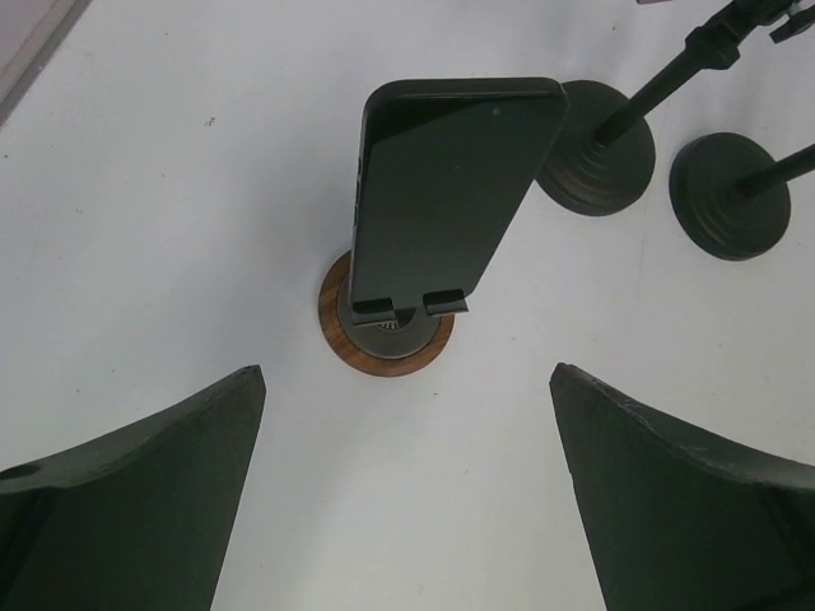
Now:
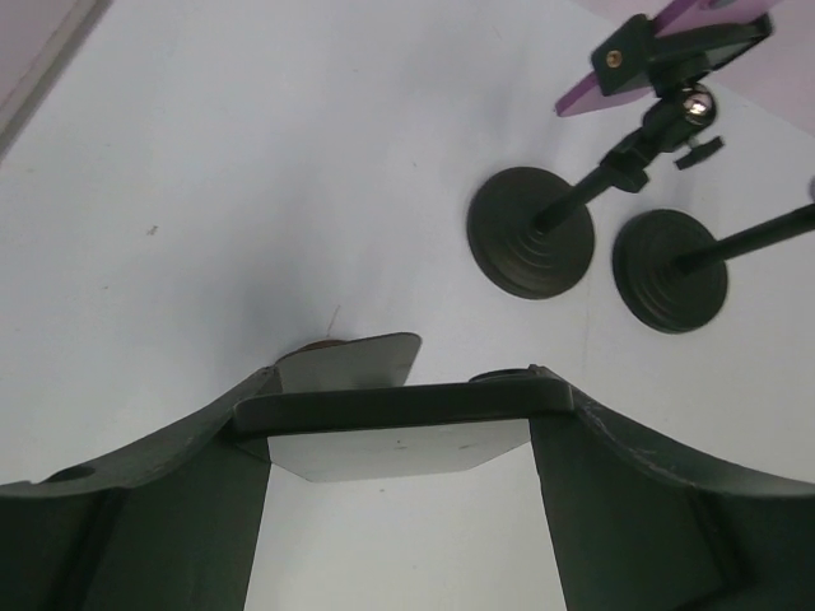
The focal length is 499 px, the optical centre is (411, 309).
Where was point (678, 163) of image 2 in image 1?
[773, 36]
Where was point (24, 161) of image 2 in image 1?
[81, 47]
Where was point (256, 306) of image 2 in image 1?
[313, 205]
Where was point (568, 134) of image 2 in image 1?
[628, 48]
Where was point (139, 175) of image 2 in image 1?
[195, 68]
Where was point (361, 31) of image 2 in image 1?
out of view
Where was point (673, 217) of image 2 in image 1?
[734, 139]
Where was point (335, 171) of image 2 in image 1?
[392, 75]
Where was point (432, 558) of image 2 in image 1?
[487, 465]
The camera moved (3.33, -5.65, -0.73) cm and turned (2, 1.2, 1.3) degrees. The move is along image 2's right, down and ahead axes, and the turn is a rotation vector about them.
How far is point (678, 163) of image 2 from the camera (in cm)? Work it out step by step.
In image 1: (773, 36)
Lens distortion: small
Without the rotation = (773, 36) rotated by (-2, -1.2, -1.3) degrees = (745, 54)
Shift in y = 54 - 163 = -109 px
Pixels from centre = 54 - 309 = -255 px
Depth = (focal length * move down - pixels from centre * move ahead) / shift = (499 * (-5.65) - (-255) * (-0.73)) / (-109) = (-2819.35 - 186.15) / (-109) = -3005.5 / (-109) = 27.6 cm
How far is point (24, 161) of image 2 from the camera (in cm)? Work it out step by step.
In image 1: (81, 47)
Lens distortion: small
Without the rotation = (81, 47) rotated by (-2, -1.2, -1.3) degrees = (66, 73)
Shift in y = 73 - 161 = -88 px
Pixels from centre = 73 - 309 = -236 px
Depth = (focal length * move down - pixels from centre * move ahead) / shift = (499 * (-5.65) - (-236) * (-0.73)) / (-88) = (-2819.35 - 172.28) / (-88) = -2991.63 / (-88) = 34.0 cm
